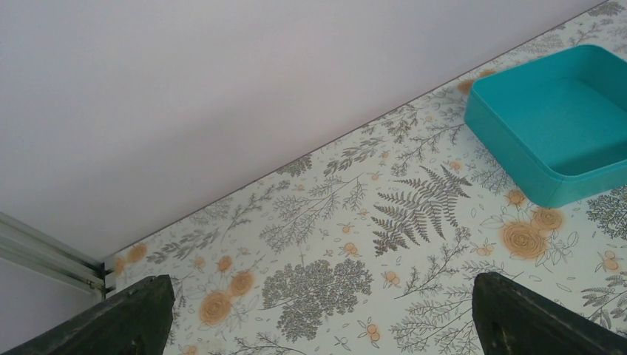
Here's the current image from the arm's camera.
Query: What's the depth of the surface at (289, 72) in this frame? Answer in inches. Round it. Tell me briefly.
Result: Depth: 16 inches.
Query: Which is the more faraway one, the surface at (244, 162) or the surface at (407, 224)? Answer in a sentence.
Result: The surface at (244, 162), it's more distant.
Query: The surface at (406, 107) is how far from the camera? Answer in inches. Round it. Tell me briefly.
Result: Roughly 20 inches.
